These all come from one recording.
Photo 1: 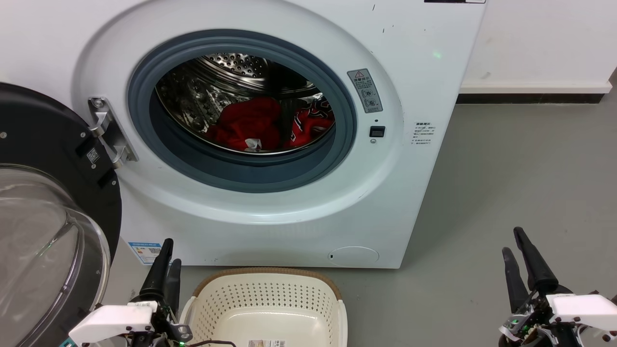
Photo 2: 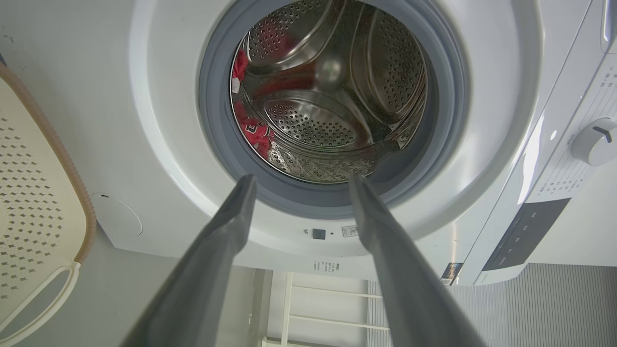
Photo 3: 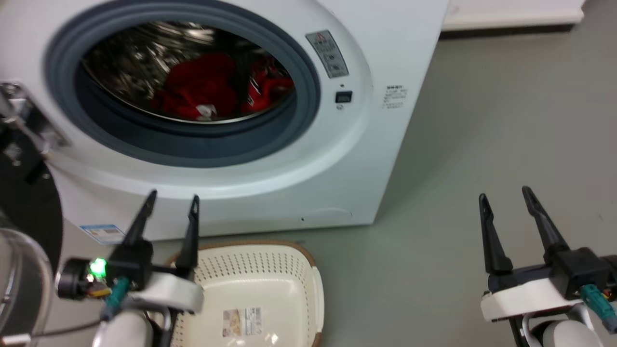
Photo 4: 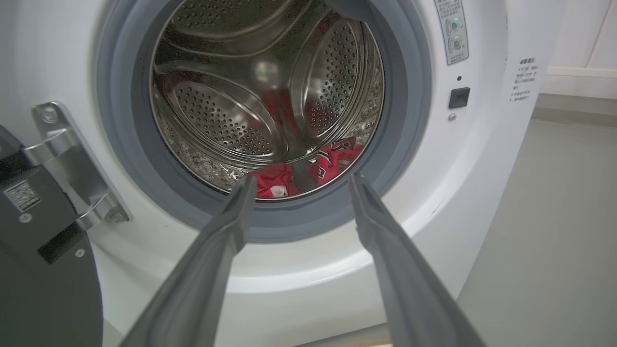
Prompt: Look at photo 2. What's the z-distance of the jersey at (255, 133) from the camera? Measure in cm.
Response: The depth is 47.6 centimeters.

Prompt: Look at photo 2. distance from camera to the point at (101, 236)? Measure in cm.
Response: It's roughly 50.8 centimeters from the lens.

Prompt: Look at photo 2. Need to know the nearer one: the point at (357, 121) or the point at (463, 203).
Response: It's the point at (463, 203).

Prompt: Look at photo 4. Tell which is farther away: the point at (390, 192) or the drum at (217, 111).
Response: The more distant is the drum at (217, 111).

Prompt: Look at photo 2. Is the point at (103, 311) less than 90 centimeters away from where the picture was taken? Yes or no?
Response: Yes

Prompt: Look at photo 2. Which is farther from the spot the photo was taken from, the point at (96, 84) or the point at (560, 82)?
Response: The point at (96, 84) is more distant.

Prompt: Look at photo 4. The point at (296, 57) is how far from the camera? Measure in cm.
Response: I'd estimate 57.7 centimeters.

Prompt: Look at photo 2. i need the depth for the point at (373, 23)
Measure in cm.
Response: Roughly 56.4 centimeters.

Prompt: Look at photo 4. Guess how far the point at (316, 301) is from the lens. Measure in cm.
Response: It's 40.1 centimeters away.

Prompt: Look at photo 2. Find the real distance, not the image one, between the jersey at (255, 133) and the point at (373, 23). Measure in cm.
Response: Roughly 39.2 centimeters.

